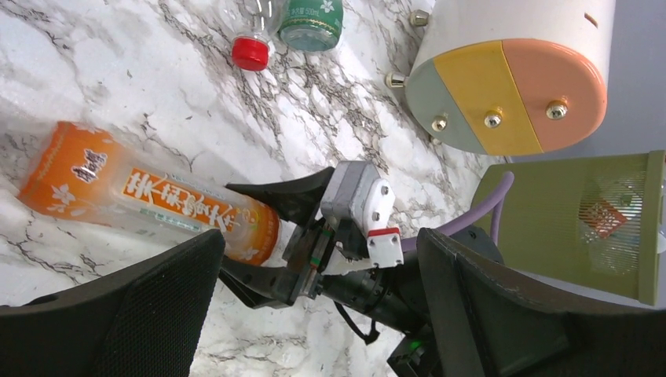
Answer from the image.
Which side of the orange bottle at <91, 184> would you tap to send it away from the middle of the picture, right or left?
Right.
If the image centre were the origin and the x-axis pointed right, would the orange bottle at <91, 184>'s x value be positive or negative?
Negative.
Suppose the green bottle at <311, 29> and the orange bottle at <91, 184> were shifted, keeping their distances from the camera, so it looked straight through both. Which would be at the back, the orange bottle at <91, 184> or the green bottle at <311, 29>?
The green bottle.
